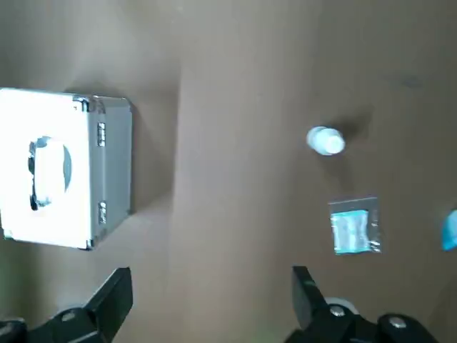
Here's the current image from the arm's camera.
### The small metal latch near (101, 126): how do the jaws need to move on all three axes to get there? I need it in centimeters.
left: 19.8, up: 9.4, forward: 29.6

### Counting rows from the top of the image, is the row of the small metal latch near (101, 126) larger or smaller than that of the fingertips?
smaller

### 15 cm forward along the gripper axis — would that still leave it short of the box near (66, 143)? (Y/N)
Y

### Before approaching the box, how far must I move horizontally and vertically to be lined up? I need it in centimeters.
left: 24.1, up: 6.8

